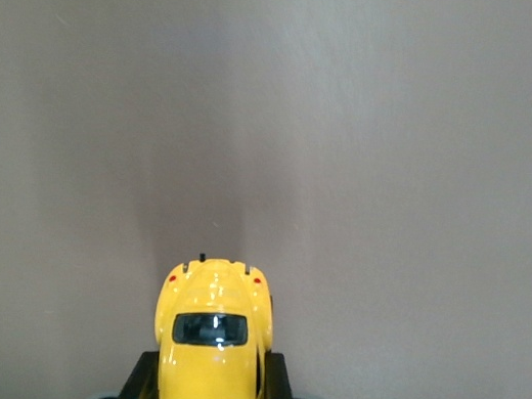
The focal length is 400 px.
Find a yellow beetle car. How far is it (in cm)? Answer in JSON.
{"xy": [214, 307], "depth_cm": 14.3}
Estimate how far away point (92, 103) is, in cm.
21.9
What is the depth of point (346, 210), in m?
0.213
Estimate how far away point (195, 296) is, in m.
0.146
